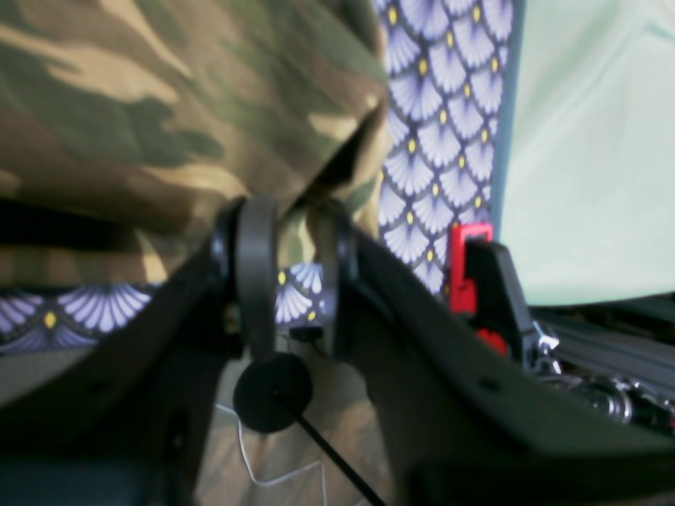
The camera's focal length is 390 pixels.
Question: please estimate depth for the red clamp at <467, 268>
Measure in m. No need to be exact. Return JSON.
Answer: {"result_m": 0.25}

Question: please estimate depth for pixel <235, 474>
Measure in m. No need to be exact. Return JSON.
Answer: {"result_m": 0.97}

Question: please estimate depth for pixel <655, 39>
Measure in m. No need to be exact. Return JSON.
Answer: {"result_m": 0.34}

Question: please estimate depth for pixel <602, 150>
Measure in m. No need to be exact. Return JSON.
Answer: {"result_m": 0.33}

Question: please estimate depth for pixel <416, 104>
Measure in m. No need to be exact. Return JSON.
Answer: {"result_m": 0.22}

